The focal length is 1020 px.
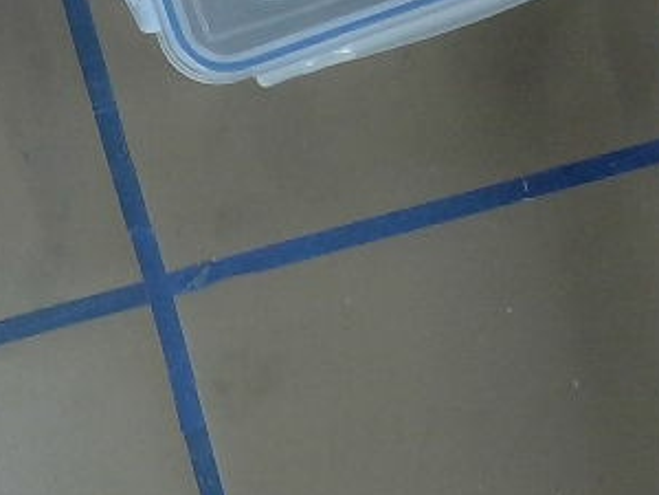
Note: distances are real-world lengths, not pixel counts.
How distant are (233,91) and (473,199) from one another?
109mm

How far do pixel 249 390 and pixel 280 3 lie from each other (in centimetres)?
16.5

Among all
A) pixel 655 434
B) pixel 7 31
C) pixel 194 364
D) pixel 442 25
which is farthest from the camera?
pixel 655 434

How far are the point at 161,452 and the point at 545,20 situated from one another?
239 mm

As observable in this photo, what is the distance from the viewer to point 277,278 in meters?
0.427

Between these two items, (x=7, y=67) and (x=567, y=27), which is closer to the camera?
(x=7, y=67)

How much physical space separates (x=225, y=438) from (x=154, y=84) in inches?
5.95

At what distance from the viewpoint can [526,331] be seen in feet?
1.459

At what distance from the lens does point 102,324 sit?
0.418 m

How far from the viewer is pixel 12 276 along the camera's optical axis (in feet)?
1.345

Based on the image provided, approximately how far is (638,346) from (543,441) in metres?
0.057

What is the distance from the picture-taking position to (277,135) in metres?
0.421

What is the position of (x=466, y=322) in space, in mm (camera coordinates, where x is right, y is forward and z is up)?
(57, 440, -31)

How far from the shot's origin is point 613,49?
43.9 cm

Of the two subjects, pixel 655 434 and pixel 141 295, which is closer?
pixel 141 295

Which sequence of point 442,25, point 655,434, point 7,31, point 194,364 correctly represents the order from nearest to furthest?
point 442,25 < point 7,31 < point 194,364 < point 655,434

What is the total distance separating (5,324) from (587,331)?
0.804 ft

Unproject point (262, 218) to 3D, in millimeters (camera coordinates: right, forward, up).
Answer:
(-28, 424, 12)

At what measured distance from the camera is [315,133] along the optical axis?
0.423m

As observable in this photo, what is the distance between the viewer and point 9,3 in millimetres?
398

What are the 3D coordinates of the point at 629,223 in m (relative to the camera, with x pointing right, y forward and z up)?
(0.124, 0.448, 0.010)

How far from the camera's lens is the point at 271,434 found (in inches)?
17.08

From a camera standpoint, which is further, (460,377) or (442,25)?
(460,377)
